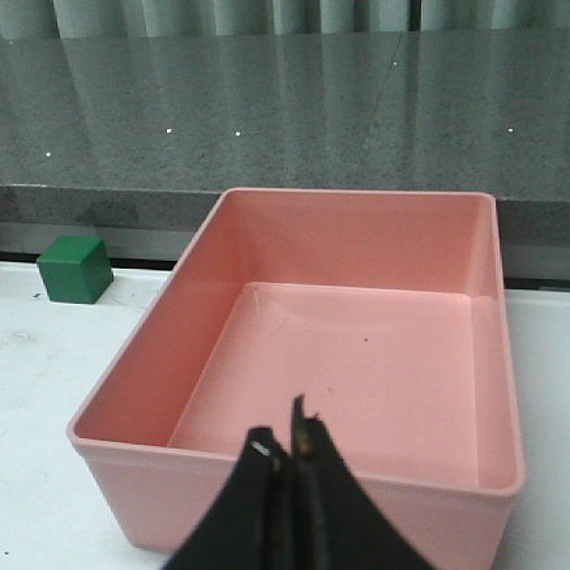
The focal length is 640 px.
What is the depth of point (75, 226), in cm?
67.1
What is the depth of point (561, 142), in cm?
64.4
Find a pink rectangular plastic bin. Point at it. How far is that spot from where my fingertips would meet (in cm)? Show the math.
Where the fingertips would meet: at (293, 474), depth ≈ 11.7 cm
Pink rectangular plastic bin: at (356, 300), depth ≈ 60.0 cm
Forward = object depth - fingertip depth = 60.0 - 11.7 = 48.3 cm
Right of the fingertips ≈ 7.2 cm
Down from the fingertips ≈ -2.9 cm
Distance = √(forward² + right² + down²) = √(48.3² + 7.2² + (-2.9)²) = 48.9 cm
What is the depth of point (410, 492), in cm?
30.9
